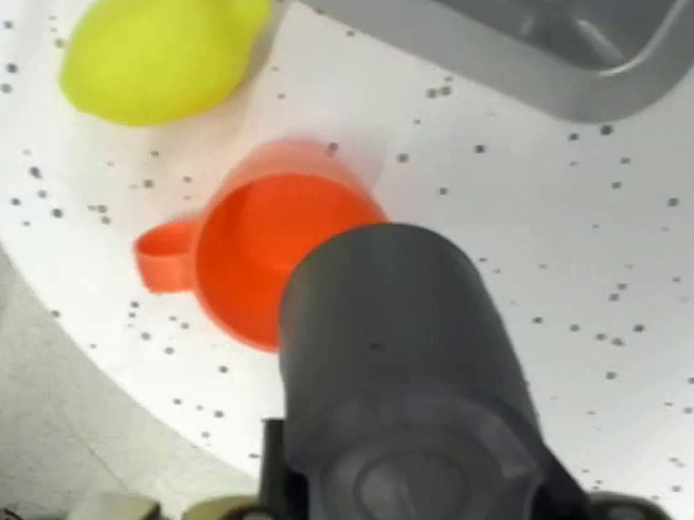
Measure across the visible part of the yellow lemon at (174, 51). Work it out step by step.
Physical span ≈ 4.4 cm
Edges: (85, 12), (243, 81)
Span in pixels = √((243 − 85)² + (81 − 12)²) = 172 px
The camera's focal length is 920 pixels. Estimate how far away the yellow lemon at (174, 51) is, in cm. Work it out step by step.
Depth = focal length × physical span / span in pixels = 920 × 4.4 / 172 = 23.5 cm
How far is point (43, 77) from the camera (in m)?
0.270
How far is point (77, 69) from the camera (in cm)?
24.0
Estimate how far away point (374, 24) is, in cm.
25.5
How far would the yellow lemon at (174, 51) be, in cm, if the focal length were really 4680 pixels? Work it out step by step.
Depth = focal length × physical span / span in pixels = 4680 × 4.4 / 172 = 119.7 cm
